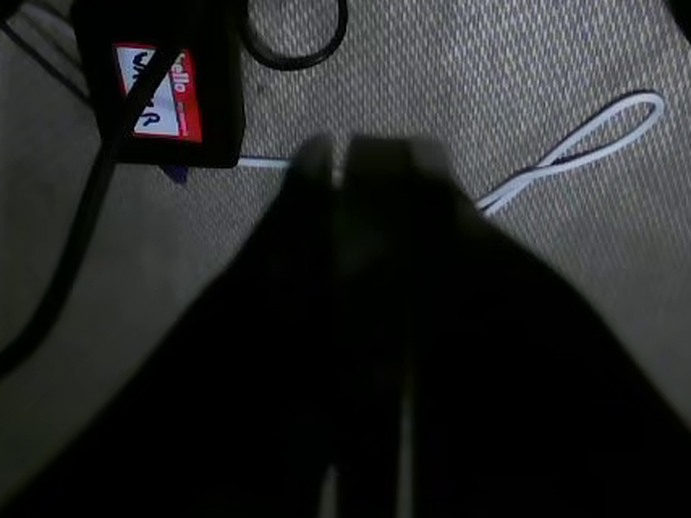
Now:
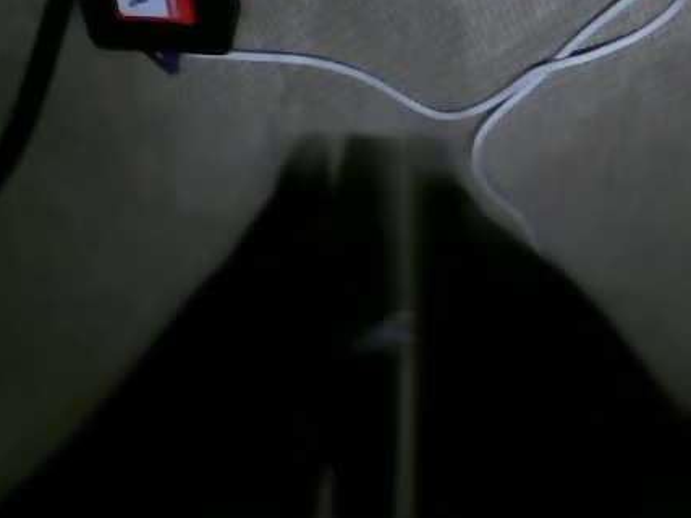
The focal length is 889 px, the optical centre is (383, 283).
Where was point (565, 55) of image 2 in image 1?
[548, 164]
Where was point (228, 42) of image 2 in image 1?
[235, 153]
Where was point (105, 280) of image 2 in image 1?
[107, 366]
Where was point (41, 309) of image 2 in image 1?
[43, 393]
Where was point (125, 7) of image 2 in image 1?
[139, 126]
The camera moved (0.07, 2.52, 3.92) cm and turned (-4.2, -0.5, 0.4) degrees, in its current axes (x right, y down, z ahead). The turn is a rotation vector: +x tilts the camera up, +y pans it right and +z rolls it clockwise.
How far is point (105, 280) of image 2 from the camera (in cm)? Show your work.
Match in image 1: (107, 366)
Lens distortion: small
Corrected for the turn = (107, 366) rotated by (4.2, 0.5, -0.4) degrees = (117, 302)
Parallax in y = 302 − 280 = 22 px
Pixels from centre = 302 − 283 = 19 px
Depth = (focal length × move down − pixels from centre × move ahead) / parallax = (889 × 2.52 − 19 × 3.92) / 22 = (2240.28 − 74.48) / 22 = 2165.8 / 22 = 98.4 cm
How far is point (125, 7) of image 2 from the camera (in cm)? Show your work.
Match in image 1: (139, 126)
Lens distortion: small
Corrected for the turn = (139, 126) rotated by (4.2, 0.5, -0.4) degrees = (142, 60)
Parallax in y = 60 − 7 = 53 px
Pixels from centre = 60 − 283 = -223 px
Depth = (focal length × move down − pixels from centre × move ahead) / parallax = (889 × 2.52 − (-223) × 3.92) / 53 = (2240.28 − (-874.16)) / 53 = 3114.44 / 53 = 58.8 cm
